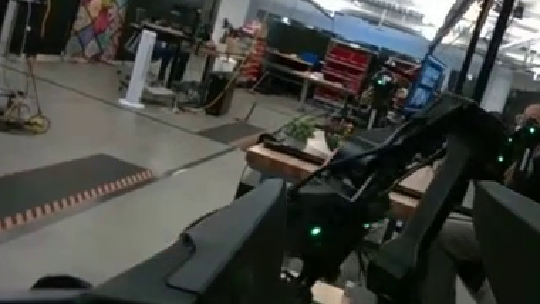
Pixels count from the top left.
Does pixel (x=316, y=151) or pixel (x=452, y=54) sit farther from the camera? Pixel (x=452, y=54).
From this vantage point, how far off is pixel (x=421, y=242)? About 1.9 ft.
Can you tell how far pixel (x=266, y=3) is from the camera? About 19.1 ft.
Is pixel (x=525, y=290) or pixel (x=388, y=30) the nearer one? Pixel (x=525, y=290).
Can you measure pixel (x=388, y=30) to pixel (x=421, y=242)? About 17.1 ft.
